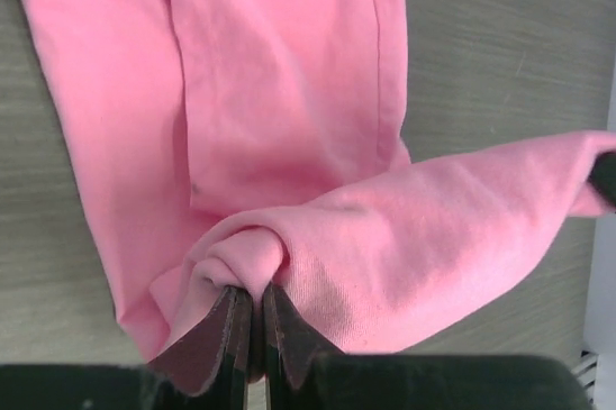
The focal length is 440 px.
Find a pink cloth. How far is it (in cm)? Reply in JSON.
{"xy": [231, 96], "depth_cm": 24.6}
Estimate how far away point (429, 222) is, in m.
0.176
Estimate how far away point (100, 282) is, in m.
0.234
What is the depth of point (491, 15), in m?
0.403
